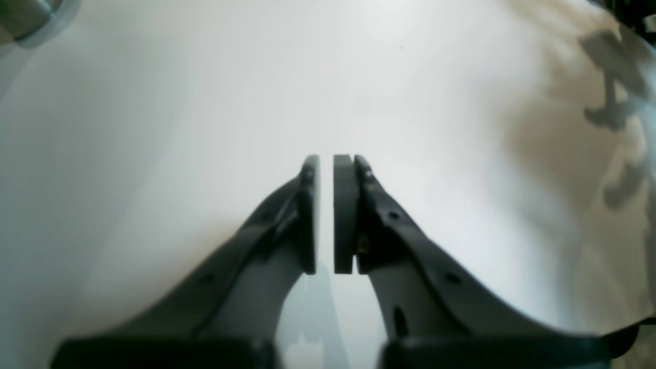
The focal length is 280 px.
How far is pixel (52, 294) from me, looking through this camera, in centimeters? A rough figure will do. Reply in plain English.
The camera is 20 cm from pixel (52, 294).
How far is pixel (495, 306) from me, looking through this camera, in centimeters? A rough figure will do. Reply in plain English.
The camera is 6 cm from pixel (495, 306).
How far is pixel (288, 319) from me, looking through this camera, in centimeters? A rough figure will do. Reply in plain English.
The camera is 17 cm from pixel (288, 319).
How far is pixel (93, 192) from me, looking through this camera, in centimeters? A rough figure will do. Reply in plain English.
The camera is 22 cm from pixel (93, 192).
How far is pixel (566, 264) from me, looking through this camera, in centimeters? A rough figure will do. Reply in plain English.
The camera is 17 cm from pixel (566, 264).
